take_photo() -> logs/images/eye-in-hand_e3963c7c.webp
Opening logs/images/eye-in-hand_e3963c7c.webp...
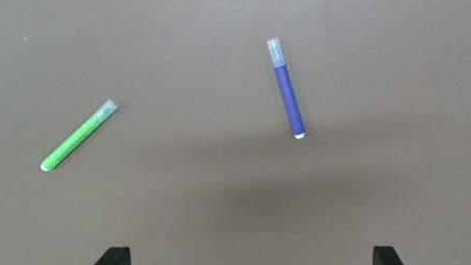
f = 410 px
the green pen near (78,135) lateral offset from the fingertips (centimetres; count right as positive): -25.3
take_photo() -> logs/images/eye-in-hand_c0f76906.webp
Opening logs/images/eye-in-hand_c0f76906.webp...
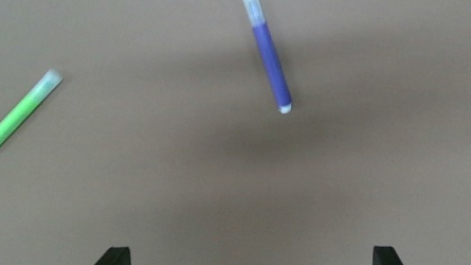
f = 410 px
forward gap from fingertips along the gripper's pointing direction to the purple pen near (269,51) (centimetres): 26.5
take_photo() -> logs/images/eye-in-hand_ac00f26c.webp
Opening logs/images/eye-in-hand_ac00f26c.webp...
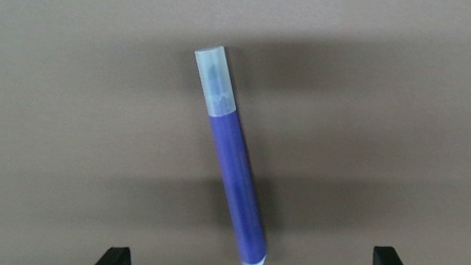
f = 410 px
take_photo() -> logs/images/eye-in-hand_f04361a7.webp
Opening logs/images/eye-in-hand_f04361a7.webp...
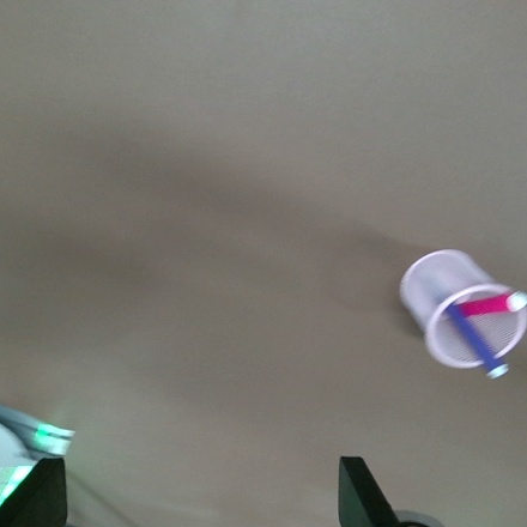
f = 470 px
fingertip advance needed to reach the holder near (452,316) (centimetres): 29.1
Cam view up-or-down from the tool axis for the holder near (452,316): up
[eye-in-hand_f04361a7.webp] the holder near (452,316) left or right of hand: right
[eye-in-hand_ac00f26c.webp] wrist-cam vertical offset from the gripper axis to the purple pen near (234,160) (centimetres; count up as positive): +2.6
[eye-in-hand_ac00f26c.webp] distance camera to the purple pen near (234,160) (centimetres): 21.7
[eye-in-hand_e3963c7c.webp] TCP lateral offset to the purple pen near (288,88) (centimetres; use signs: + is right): +2.2
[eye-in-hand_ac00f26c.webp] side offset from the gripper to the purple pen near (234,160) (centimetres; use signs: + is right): -1.3
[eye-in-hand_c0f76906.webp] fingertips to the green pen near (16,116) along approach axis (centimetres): 27.9
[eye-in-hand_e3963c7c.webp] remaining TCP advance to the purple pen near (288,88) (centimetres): 36.3
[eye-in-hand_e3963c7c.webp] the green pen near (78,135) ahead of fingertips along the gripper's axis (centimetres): 37.2
